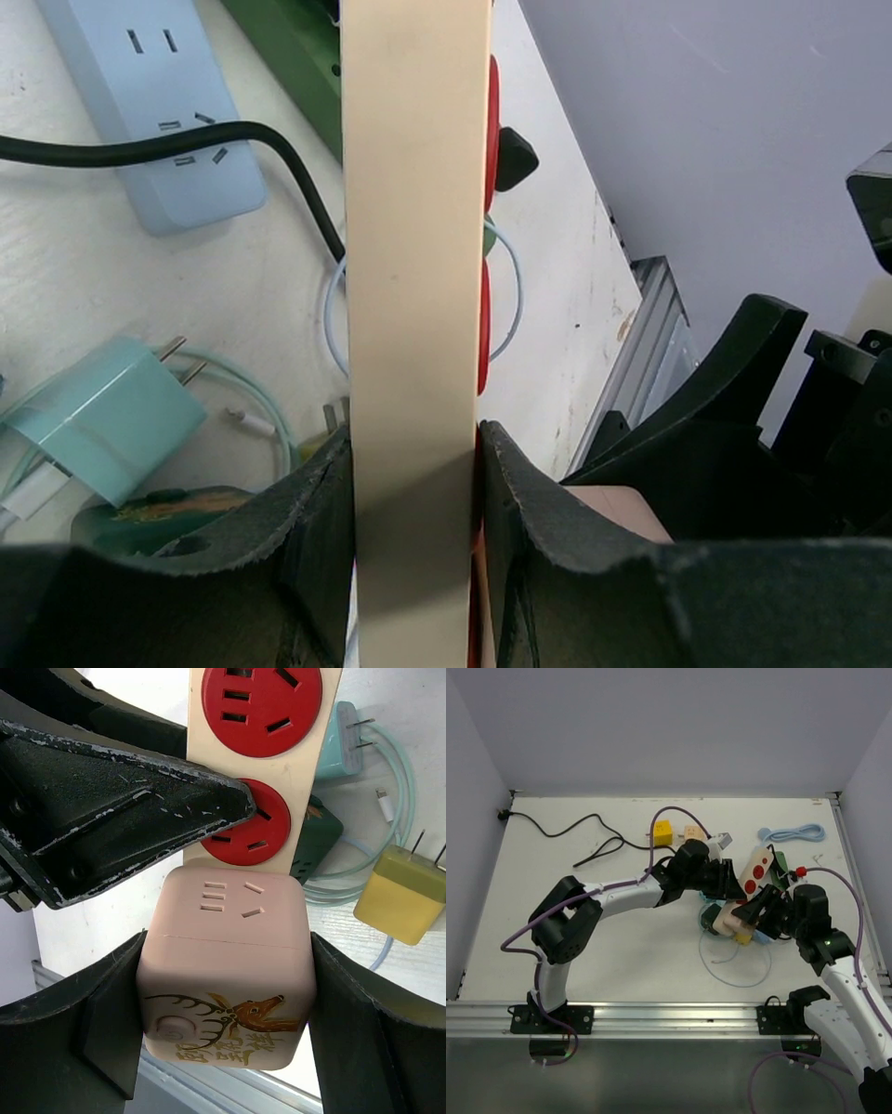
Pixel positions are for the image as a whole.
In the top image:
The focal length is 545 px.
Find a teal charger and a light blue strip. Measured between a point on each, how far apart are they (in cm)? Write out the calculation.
Teal charger: at (105, 417), depth ≈ 17.2 cm
Light blue strip: at (154, 111), depth ≈ 18.9 cm
Gap across the image ≈ 10.6 cm
Depth gap = 18.9 - 17.2 = 1.7 cm
Straight-line distance = √(gap across the image² + depth gap²) = √(10.6² + 1.7²) = 10.7 cm
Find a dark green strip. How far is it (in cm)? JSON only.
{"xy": [286, 57], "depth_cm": 24.4}
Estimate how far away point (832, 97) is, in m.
0.416
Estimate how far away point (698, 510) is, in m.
0.196
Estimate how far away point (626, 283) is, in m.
0.530
